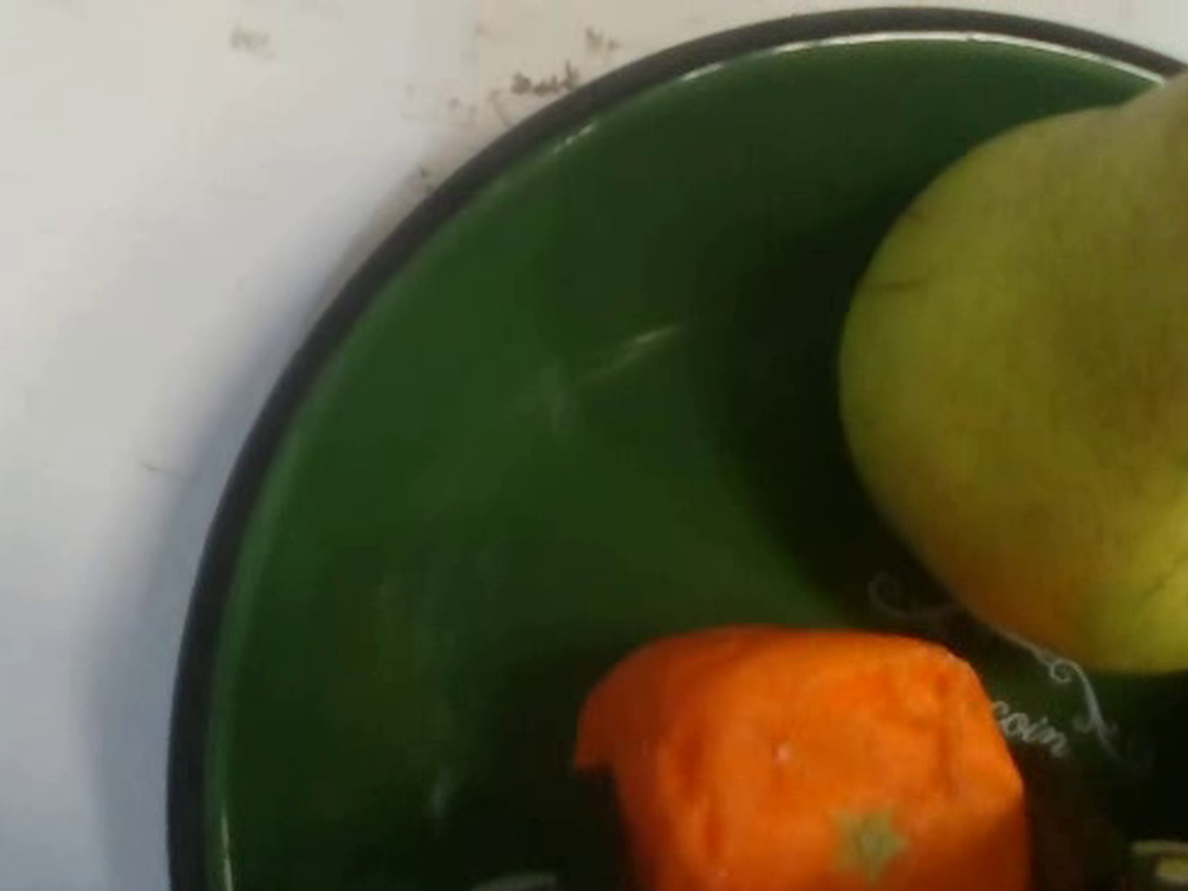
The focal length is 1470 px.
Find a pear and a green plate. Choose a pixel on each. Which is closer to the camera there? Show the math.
Pear: at (1082, 339), depth ~ 17.6 cm
Green plate: at (546, 449), depth ~ 22.5 cm
Comparison: 17.6 < 22.5
Closer: pear
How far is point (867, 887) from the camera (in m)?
0.159
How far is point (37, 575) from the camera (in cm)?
21.3
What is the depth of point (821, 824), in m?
0.160
